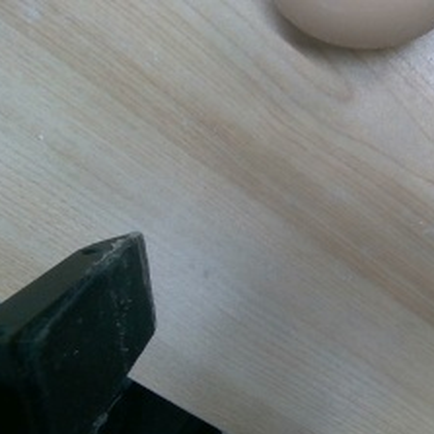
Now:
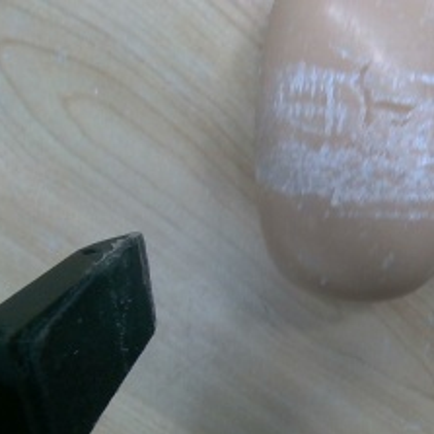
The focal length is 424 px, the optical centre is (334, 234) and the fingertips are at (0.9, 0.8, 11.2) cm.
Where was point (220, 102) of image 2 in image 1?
out of view
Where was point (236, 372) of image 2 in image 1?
[241, 165]
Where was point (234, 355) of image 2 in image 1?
[237, 143]
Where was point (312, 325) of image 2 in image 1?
[319, 106]
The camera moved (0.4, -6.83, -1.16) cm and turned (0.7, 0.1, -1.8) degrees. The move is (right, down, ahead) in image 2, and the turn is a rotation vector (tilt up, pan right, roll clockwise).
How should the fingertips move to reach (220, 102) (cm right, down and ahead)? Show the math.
In image 1: out of view, so can't triangulate
Depth by eye ~ 12.2 cm
Right of the camera = (x - centre x) * depth / focal length = (220 - 334) * 12.2 / 424 = -3.3 cm
Down from the camera = (y - centre y) * depth / focal length = (102 - 234) * 12.2 / 424 = -3.8 cm
Offset = (right, down, depth) - fingertips = (-3.3, -3.8, 12.2) - (0.9, 0.8, 11.2) = (-4.2, -4.6, 1.0) cm
Would the fingertips close on that exact spot? no
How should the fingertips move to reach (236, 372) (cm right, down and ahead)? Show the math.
In image 1: (241, 165)
Lens distortion: small
With the camera's turn undone = (241, 165) rotated by (-0.7, -0.1, 1.8) degrees = (243, 167)
Parallax in y = 167 - 372 = -205 px
Pixels from centre = 167 - 234 = -67 px
Depth = (focal length * move down - pixels from centre * move ahead) / parallax = (424 * (-6.83) - (-67) * (-1.16)) / (-205) = (-2895.92 - 77.72) / (-205) = -2973.64 / (-205) = 14.5 cm
Right of the camera = (x - centre x) * depth / focal length = (236 - 334) * 14.5 / 424 = -3.4 cm
Down from the camera = (y - centre y) * depth / focal length = (372 - 234) * 14.5 / 424 = 4.7 cm
Offset = (right, down, depth) - fingertips = (-3.4, 4.7, 14.5) - (0.9, 0.8, 11.2) = (-4.3, 3.9, 3.3) cm
Would the fingertips close on that exact spot? no
